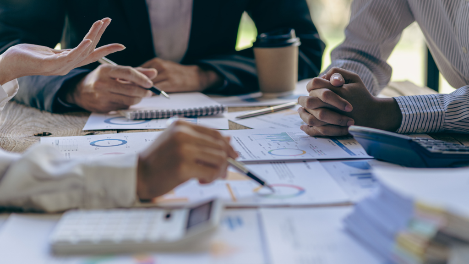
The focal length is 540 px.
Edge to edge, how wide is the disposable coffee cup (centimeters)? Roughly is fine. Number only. 8
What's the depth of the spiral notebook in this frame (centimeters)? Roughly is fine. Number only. 91
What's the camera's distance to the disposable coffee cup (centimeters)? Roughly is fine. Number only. 99
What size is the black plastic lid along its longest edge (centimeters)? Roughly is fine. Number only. 8
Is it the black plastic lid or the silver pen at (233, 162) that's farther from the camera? black plastic lid
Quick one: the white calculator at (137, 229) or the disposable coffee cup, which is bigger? white calculator
